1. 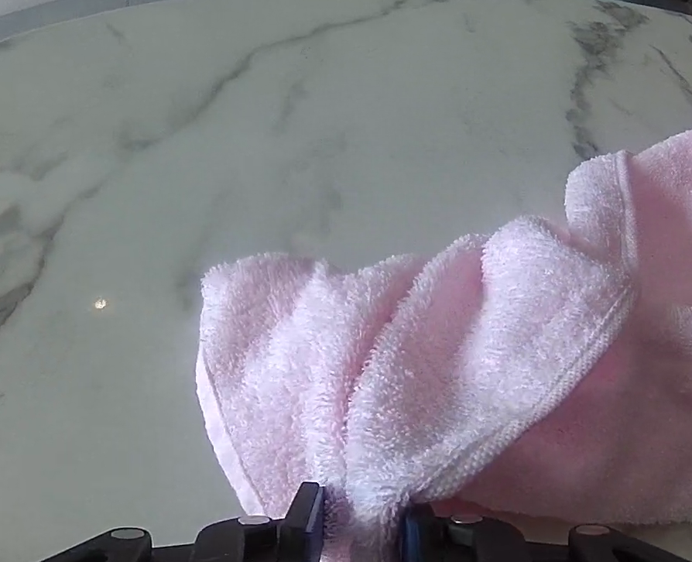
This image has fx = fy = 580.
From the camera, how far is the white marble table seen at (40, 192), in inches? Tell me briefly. About 10.6 in.
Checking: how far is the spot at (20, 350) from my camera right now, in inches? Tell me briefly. 8.6 in, roughly.
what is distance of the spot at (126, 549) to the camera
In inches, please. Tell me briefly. Approximately 3.3 in.
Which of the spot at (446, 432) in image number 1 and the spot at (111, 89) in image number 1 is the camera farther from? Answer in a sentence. The spot at (111, 89) in image number 1 sits farther back.
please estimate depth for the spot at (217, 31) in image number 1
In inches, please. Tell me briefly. Close to 14.0 in.
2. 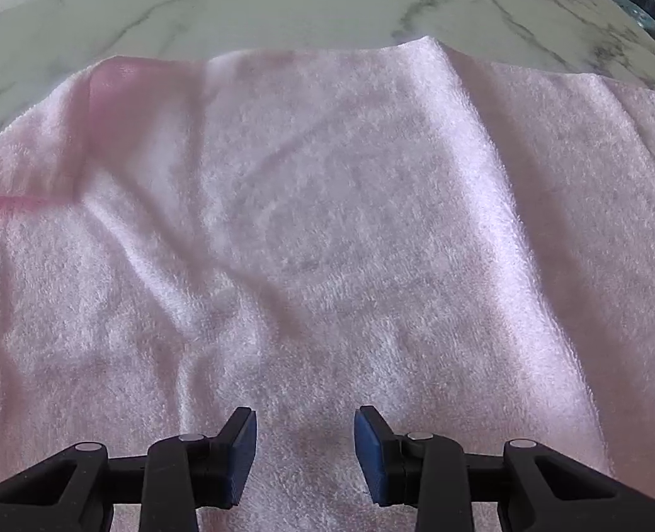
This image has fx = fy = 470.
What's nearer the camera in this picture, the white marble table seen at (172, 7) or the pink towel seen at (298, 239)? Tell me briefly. The pink towel.
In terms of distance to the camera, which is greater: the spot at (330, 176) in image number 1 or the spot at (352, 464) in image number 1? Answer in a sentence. The spot at (330, 176) in image number 1 lies farther out.
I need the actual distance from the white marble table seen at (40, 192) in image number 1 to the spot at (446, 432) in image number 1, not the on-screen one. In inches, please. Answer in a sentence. I'd say 9.5 in.
